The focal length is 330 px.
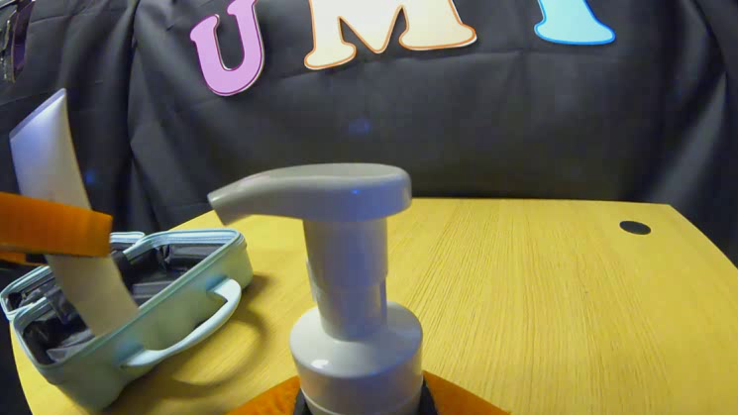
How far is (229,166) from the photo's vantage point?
85.5cm

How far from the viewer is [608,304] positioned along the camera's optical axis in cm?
24.2

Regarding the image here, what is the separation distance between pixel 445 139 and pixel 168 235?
55.2 centimetres

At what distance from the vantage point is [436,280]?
0.35 meters

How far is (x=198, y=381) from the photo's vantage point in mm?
220

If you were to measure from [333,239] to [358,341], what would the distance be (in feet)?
0.13

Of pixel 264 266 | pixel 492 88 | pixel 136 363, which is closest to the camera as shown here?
pixel 136 363

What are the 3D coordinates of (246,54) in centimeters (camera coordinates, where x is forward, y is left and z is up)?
(68.7, 31.0, 45.9)

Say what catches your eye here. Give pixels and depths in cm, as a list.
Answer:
- pump bottle (356,350): 8.6 cm

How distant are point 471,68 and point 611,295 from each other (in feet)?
1.67

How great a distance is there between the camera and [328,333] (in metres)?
0.09

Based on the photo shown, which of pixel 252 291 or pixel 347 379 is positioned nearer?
pixel 347 379

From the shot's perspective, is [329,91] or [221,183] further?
[221,183]

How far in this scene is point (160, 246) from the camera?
447 millimetres

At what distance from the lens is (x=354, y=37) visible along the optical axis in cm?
59.8

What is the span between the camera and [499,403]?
0.17 meters

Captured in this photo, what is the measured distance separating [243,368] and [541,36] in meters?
0.75

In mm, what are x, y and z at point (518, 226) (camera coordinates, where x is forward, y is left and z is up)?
(466, -240, -29)
